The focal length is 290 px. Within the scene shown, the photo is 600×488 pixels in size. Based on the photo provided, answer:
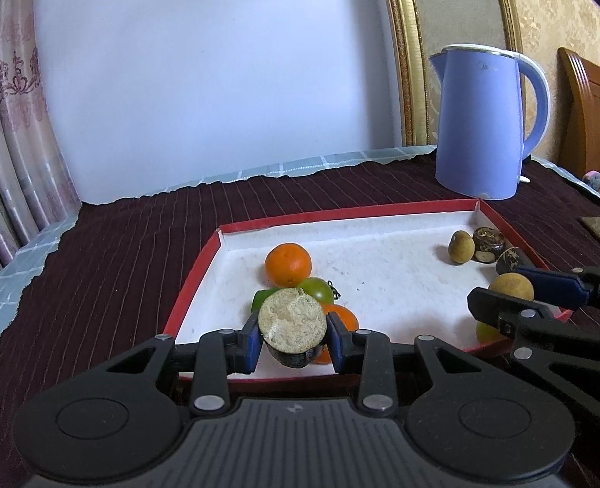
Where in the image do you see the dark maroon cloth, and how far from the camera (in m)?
(135, 240), 0.410 m

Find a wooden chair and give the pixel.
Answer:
[585,108]

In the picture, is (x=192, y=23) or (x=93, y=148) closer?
(x=192, y=23)

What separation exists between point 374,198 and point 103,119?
949mm

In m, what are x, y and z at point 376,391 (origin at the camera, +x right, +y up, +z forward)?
(0.020, -0.037, 0.064)

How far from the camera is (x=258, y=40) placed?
0.663 meters

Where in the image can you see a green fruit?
(316, 289)

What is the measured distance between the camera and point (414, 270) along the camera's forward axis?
264 mm

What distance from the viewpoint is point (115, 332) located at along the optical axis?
24.4 cm

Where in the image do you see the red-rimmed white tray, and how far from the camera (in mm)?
(197, 277), 263 mm

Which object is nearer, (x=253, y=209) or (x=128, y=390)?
(x=128, y=390)

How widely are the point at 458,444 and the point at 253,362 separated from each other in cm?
8.2

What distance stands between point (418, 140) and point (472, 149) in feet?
1.228

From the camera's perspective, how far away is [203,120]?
79.7 cm

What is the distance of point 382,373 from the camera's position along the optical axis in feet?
0.239

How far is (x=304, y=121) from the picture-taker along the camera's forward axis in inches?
31.34

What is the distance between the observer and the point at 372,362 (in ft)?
0.263

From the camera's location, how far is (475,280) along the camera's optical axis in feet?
0.780

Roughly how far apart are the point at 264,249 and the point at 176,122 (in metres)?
0.703

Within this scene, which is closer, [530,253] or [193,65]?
[530,253]

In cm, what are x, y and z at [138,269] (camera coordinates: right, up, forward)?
(-21.3, -3.3, 33.8)
